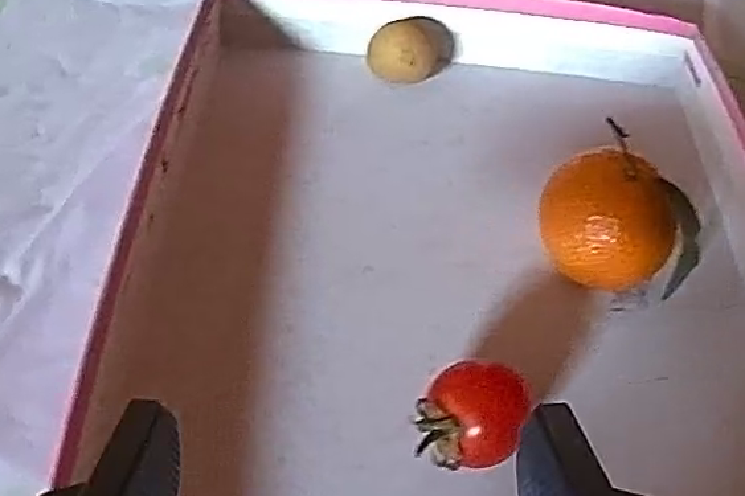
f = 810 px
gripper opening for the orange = 37 mm
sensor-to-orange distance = 211 mm
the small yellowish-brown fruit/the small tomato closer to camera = the small tomato
